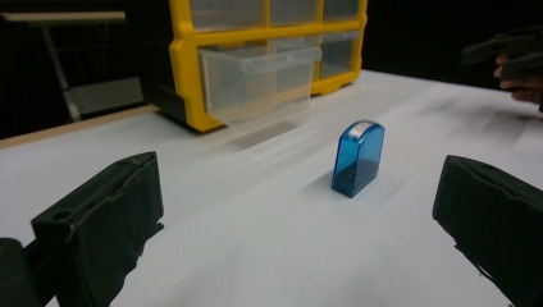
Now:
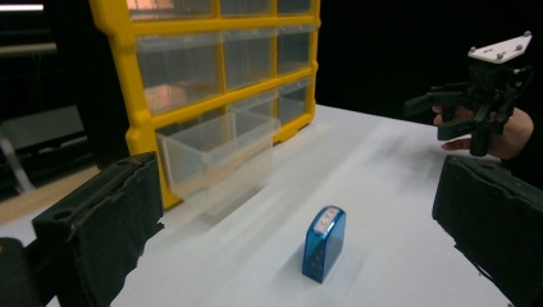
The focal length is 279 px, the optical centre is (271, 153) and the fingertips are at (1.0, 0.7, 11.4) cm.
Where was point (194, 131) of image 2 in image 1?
[234, 52]
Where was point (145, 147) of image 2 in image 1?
[186, 61]
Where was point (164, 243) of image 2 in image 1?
[196, 157]
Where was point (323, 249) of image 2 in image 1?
[355, 169]
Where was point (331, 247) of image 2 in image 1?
[363, 168]
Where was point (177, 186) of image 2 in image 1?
[216, 110]
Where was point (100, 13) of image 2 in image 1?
out of view
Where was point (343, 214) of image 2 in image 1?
[381, 129]
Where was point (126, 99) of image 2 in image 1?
[172, 9]
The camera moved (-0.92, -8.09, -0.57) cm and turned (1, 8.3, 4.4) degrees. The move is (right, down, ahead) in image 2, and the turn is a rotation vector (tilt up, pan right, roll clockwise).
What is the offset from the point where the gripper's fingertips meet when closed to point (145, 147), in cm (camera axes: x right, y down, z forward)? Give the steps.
Match in image 1: (186, 61)
Lens distortion: small
With the camera's turn undone = (186, 61) rotated by (-1, -8.3, -4.4) degrees = (133, 70)
Shift in y = 70 − 147 = -77 px
Pixels from centre = 70 − 153 = -83 px
Depth = (focal length × move down − pixels from centre × move ahead) ÷ shift = (279 × (-8.09) − (-83) × (-0.57)) ÷ (-77) = (-2257.11 − 47.31) ÷ (-77) = -2304.42 ÷ (-77) = 29.9 cm
Right of the camera ≈ -13.7 cm
Down from the camera ≈ -0.7 cm
Offset = (right, down, depth) − fingertips = (-13.7, -0.7, 29.9) − (1.0, 0.7, 11.4) = (-14.7, -1.4, 18.5) cm
Between the fingers? no
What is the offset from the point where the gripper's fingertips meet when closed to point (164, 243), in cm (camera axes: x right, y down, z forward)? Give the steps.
Match in image 1: (196, 157)
Lens distortion: small
With the camera's turn undone = (196, 157) rotated by (-1, -8.3, -4.4) degrees = (151, 170)
Shift in y = 170 − 243 = -73 px
Pixels from centre = 170 − 153 = 17 px
Depth = (focal length × move down − pixels from centre × move ahead) ÷ shift = (279 × (-8.09) − 17 × (-0.57)) ÷ (-73) = (-2257.11 − (-9.69)) ÷ (-73) = -2247.42 ÷ (-73) = 30.8 cm
Right of the camera = (x − centre x) × depth ÷ focal length = (164 − 271) × 30.8 ÷ 279 = -11.8 cm
Down from the camera = (y − centre y) × depth ÷ focal length = (243 − 153) × 30.8 ÷ 279 = 9.9 cm
Offset = (right, down, depth) − fingertips = (-11.8, 9.9, 30.8) − (1.0, 0.7, 11.4) = (-12.8, 9.2, 19.4) cm
Between the fingers? no
